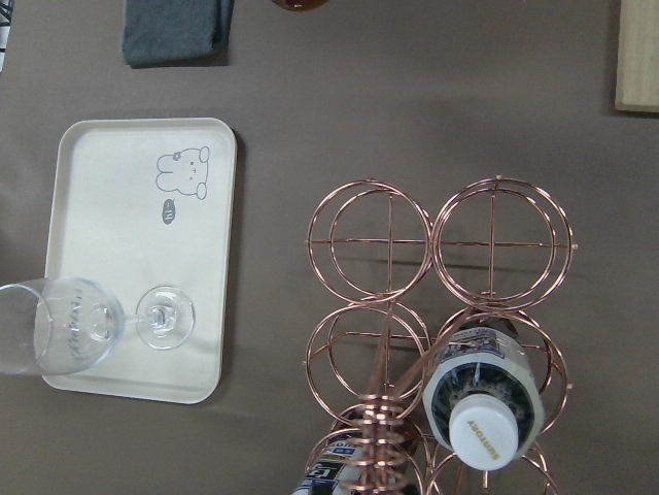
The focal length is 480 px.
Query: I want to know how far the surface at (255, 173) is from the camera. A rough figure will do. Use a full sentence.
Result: The camera is separated from the surface at (255, 173) by 52 cm.
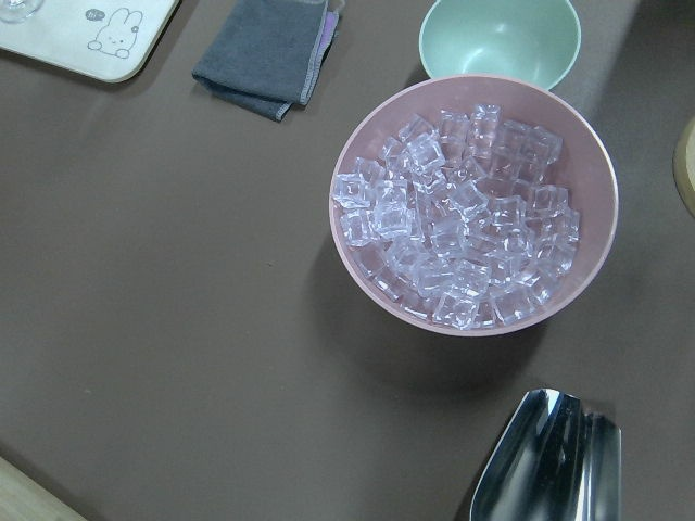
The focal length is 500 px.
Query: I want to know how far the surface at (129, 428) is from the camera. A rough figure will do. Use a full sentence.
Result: The camera is separated from the surface at (129, 428) by 45 cm.
